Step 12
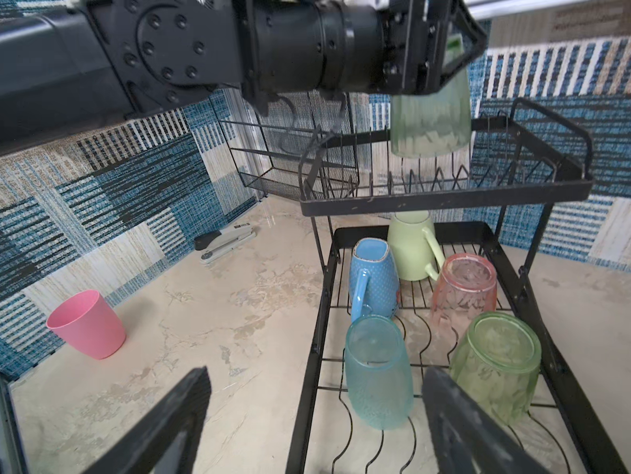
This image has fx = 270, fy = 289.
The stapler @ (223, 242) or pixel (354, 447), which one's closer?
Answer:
Should be pixel (354, 447).
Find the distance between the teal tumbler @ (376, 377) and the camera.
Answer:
10.3in, roughly.
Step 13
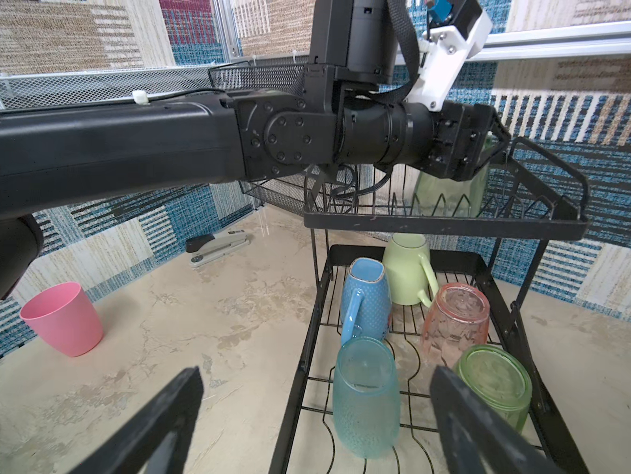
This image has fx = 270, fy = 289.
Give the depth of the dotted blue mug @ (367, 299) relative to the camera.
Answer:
It's roughly 14.9in from the lens.
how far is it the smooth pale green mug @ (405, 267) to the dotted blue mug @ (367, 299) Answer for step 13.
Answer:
Around 4.2in.
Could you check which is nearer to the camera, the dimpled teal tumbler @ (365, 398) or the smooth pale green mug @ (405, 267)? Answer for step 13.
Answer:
I'd say the dimpled teal tumbler.
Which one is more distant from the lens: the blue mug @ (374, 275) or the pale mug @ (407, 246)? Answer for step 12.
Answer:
The pale mug is deeper.
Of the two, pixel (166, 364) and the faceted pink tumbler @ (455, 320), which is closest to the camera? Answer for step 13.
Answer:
The faceted pink tumbler @ (455, 320) is closer.
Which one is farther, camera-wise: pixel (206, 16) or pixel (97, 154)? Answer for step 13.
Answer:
Pixel (206, 16) lies farther out.
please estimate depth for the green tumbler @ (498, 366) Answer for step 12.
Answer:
The green tumbler @ (498, 366) sits about 10.5in away.
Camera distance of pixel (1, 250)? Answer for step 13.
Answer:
About 7.3in from the camera.
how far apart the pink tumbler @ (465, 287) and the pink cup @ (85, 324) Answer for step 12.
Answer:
Just about 23.5in.
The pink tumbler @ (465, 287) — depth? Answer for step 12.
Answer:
The depth is 13.4in.
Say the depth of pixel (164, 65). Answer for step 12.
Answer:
It's about 6.6in away.
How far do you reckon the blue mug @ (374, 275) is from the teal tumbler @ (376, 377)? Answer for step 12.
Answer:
It comes to 5.7in.
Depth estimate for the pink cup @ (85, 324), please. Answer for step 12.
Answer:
The depth is 17.8in.
